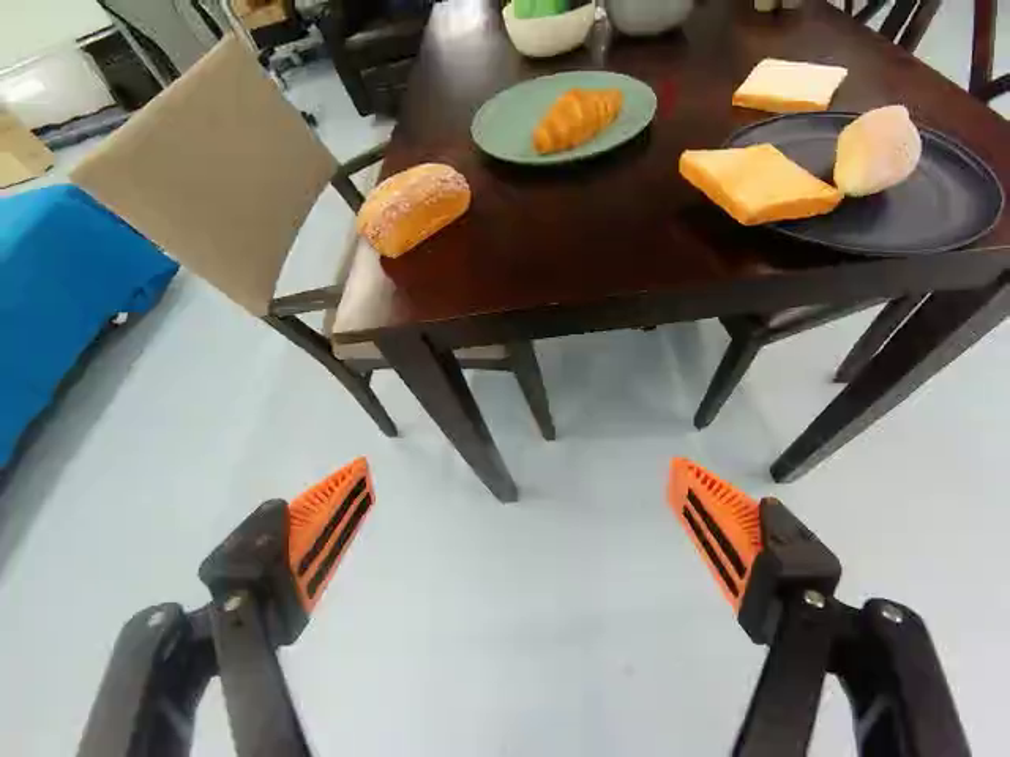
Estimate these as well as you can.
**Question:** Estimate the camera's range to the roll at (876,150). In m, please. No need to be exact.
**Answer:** 0.32 meters.

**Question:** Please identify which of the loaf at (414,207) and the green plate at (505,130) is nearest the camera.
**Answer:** The loaf.

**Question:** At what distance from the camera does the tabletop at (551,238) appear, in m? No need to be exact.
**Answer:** 0.41 meters.

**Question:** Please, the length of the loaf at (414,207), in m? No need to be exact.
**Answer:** 0.13 meters.

